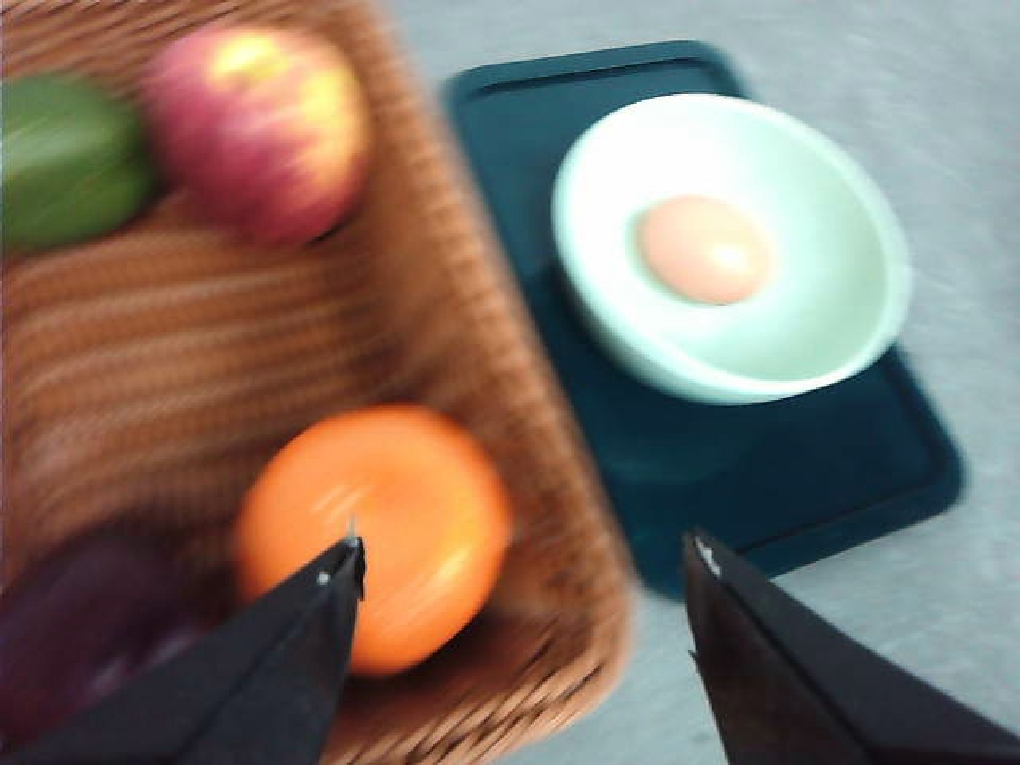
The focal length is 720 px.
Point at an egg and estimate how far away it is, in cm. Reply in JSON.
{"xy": [706, 251], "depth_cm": 34.0}
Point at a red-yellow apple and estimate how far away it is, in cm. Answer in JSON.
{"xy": [257, 107], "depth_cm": 23.9}
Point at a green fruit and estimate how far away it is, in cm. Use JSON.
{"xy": [80, 168], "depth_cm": 25.1}
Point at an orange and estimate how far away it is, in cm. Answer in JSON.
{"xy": [399, 466], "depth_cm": 21.0}
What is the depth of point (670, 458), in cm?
30.5
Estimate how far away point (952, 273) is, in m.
0.38
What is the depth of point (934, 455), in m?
0.33
